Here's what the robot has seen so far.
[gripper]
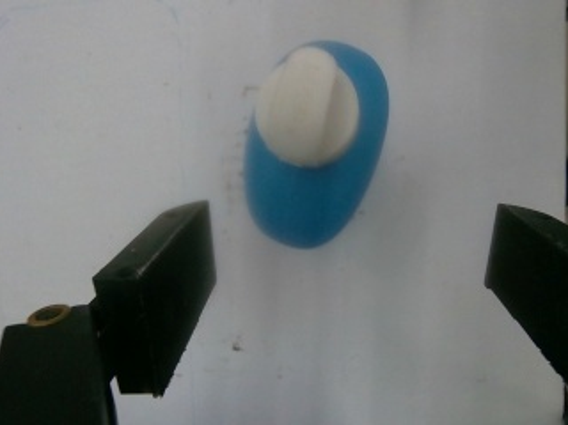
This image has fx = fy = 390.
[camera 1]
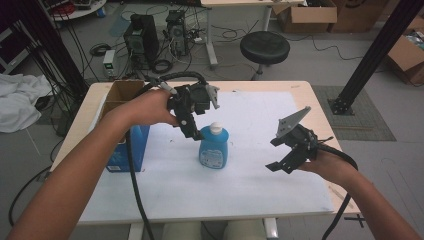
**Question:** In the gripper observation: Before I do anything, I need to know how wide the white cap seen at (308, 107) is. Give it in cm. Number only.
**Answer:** 3.1

